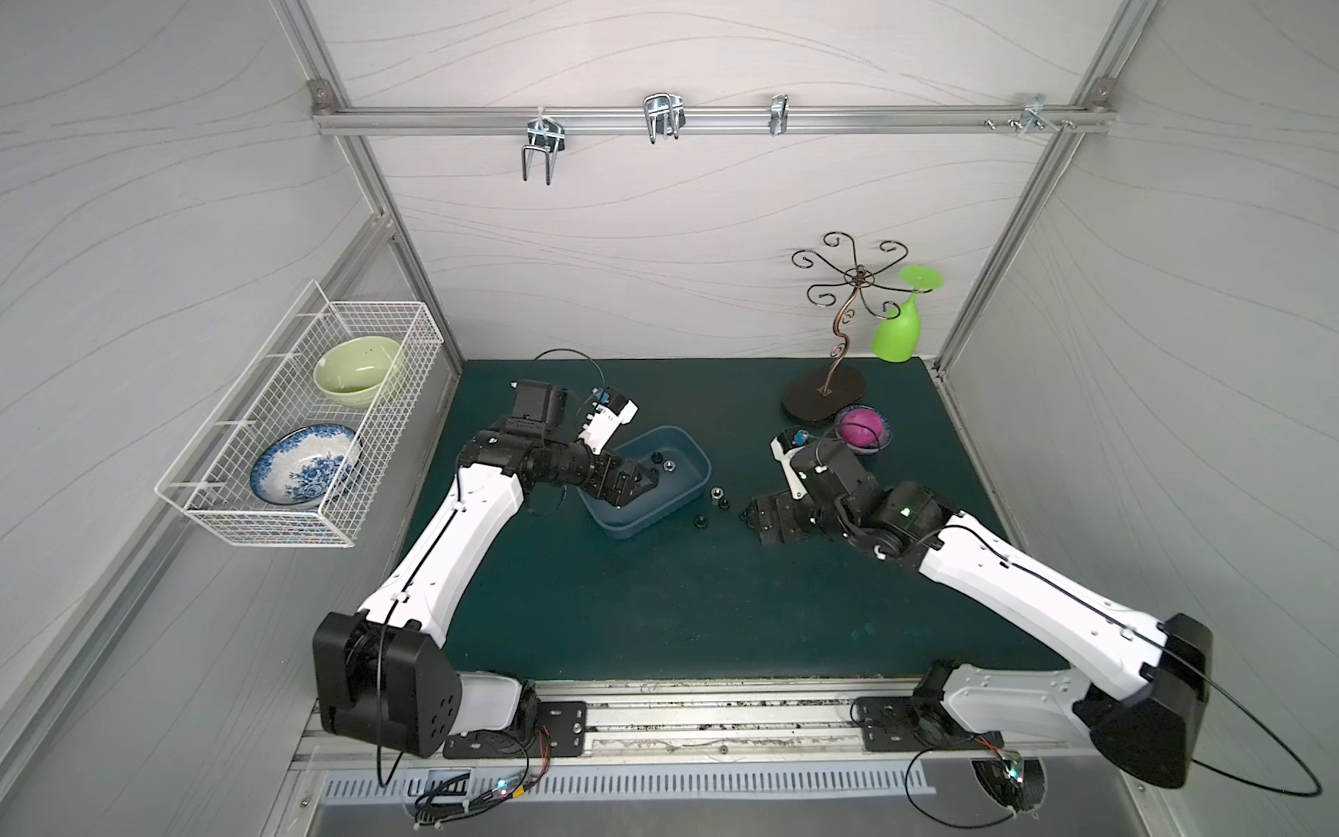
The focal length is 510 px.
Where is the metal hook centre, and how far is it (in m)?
(666, 119), 0.769 m
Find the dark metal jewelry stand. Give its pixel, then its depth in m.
(816, 400), 1.159 m
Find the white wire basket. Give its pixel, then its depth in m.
(300, 449), 0.648 m
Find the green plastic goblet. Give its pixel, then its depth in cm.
(895, 340), 97.3 cm
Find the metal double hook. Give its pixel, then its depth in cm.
(545, 133), 79.7 cm
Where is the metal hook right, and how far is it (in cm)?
(1033, 114), 78.0 cm
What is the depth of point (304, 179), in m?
0.760
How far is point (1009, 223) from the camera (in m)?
0.981
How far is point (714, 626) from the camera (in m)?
0.850
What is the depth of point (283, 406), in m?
0.680
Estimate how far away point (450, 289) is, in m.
1.099
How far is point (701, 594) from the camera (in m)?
0.880
